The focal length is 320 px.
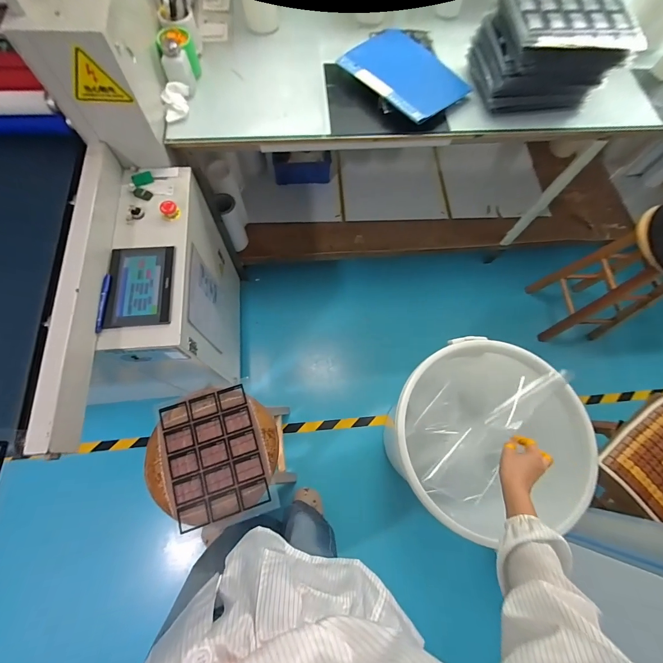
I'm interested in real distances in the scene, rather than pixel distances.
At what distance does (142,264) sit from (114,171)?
0.283 meters

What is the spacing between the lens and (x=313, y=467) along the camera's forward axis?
4.495 ft

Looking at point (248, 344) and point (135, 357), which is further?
point (248, 344)

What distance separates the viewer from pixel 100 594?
2.484ft

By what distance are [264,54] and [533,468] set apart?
50.25 inches

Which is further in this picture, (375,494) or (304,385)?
(304,385)

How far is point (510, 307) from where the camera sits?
5.153ft

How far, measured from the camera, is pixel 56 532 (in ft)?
2.262

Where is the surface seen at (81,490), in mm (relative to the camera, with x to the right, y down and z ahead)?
(-575, 366, 739)

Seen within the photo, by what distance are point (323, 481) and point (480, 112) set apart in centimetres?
141.2

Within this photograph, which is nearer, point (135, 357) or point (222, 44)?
point (135, 357)

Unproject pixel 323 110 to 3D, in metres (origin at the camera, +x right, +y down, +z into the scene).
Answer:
(-0.023, -0.615, 0.894)

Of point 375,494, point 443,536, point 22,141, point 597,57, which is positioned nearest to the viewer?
point 597,57

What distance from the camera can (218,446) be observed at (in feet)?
2.400

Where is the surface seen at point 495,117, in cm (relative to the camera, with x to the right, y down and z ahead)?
(46.0, -60.1, 90.2)

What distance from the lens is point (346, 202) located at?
2496 mm

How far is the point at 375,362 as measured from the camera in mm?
1621

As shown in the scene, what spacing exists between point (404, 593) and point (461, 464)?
0.632m

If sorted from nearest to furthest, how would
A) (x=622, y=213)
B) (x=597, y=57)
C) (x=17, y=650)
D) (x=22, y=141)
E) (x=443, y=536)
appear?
(x=17, y=650)
(x=597, y=57)
(x=22, y=141)
(x=443, y=536)
(x=622, y=213)

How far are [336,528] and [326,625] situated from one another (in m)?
1.142

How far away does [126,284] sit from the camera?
29.40 inches

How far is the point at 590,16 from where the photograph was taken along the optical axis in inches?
29.81

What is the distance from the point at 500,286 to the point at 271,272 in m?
1.117
